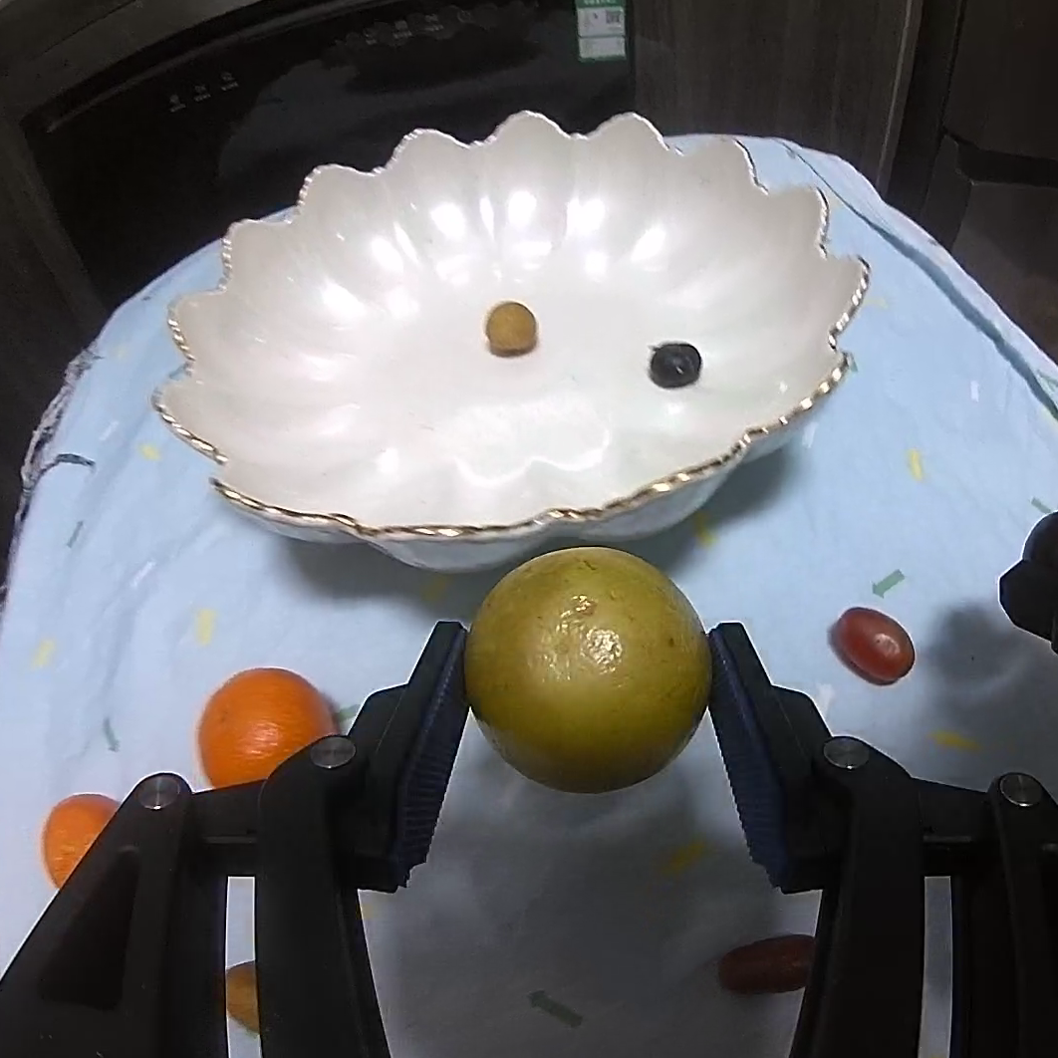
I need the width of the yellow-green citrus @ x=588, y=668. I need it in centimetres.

4.2 cm.

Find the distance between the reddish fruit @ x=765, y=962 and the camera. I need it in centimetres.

11.6 cm.

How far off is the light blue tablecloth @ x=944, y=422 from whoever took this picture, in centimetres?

23.8 cm.

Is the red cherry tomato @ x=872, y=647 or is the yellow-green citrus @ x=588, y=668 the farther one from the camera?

The red cherry tomato.

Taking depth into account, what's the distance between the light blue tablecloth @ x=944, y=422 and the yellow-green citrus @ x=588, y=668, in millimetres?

221 mm.

